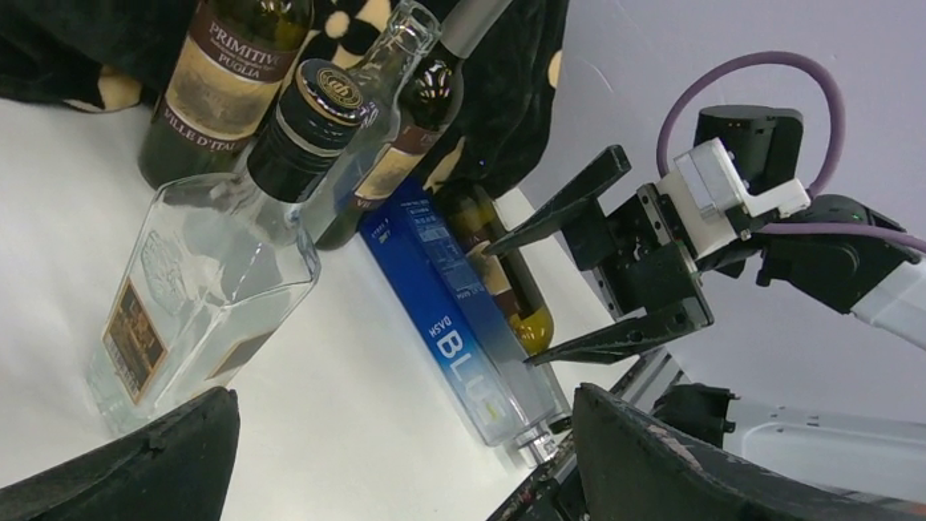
The lateral offset of the wine bottle near (x=246, y=33) from the gripper fingertips is 10 centimeters to the left.
The approach depth from the fingertips to the wine bottle near (x=246, y=33) is about 29 centimeters.
In the left-right direction, the tan label near (x=246, y=346) is displaced from the claw by 8 centimeters to the left.
